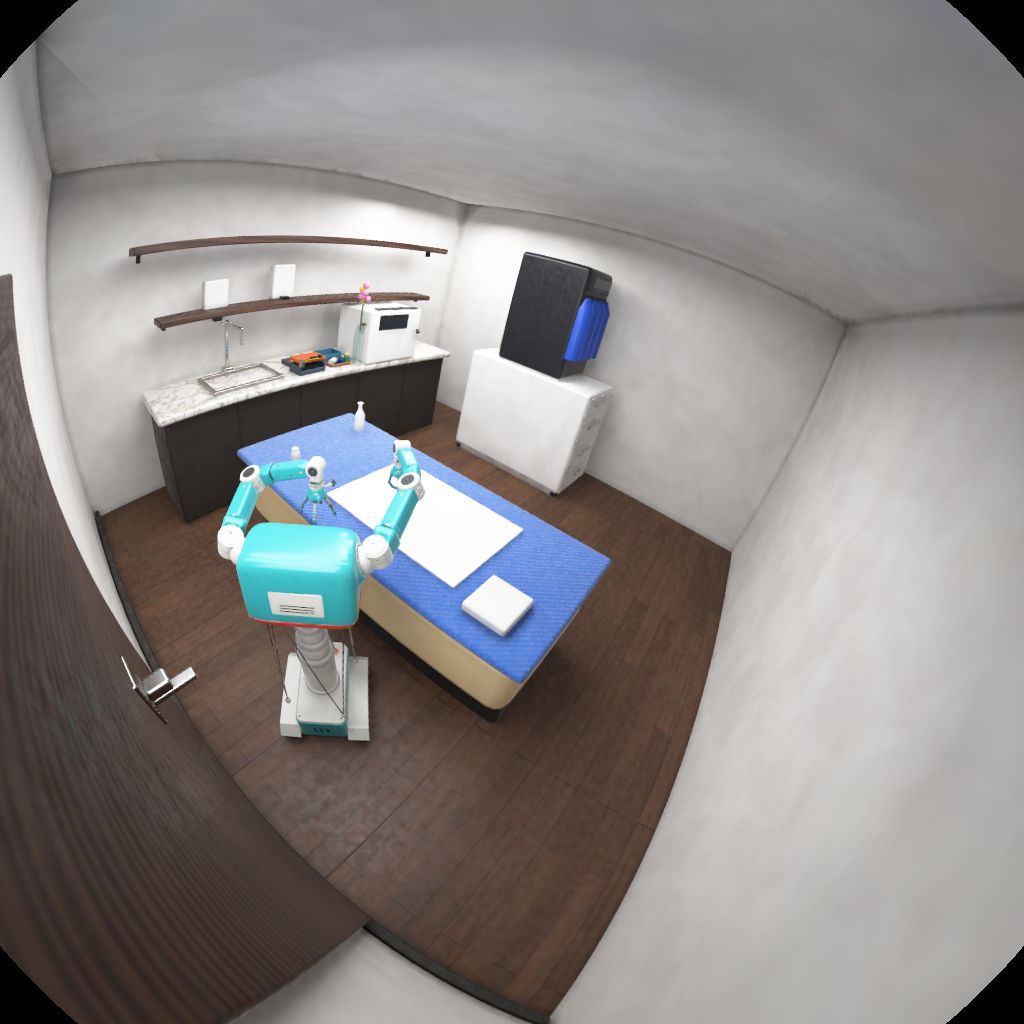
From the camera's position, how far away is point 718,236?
81.34 inches

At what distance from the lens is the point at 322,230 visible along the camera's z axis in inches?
108.82

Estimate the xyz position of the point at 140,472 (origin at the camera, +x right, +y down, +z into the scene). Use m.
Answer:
(-3.138, -0.334, 2.387)

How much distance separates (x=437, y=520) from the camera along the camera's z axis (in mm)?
2044

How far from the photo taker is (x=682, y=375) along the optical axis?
11.828 ft

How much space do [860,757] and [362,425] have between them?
10.117ft

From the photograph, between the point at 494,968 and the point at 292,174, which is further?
the point at 292,174

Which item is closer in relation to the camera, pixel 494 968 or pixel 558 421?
pixel 494 968

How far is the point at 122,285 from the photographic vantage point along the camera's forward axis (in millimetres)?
1562

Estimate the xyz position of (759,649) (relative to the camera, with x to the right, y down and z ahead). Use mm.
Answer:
(1398, 776, 1899)

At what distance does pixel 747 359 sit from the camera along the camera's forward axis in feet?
10.465

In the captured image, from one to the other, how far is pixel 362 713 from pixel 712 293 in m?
4.246

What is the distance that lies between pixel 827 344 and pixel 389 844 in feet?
15.626

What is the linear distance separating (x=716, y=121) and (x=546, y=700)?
271.1cm

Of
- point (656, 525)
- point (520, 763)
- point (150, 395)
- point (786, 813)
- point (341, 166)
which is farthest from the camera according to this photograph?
point (656, 525)

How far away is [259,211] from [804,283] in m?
4.260

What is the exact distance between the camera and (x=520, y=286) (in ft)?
10.838

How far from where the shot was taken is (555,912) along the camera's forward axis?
1164 mm

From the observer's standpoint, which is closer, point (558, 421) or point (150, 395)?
point (150, 395)

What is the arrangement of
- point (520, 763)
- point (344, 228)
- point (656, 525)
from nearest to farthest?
point (520, 763)
point (344, 228)
point (656, 525)

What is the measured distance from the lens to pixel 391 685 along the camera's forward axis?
6.572 feet

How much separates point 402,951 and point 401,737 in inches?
42.92

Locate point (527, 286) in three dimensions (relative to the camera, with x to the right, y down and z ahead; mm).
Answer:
(140, -2039, 3270)
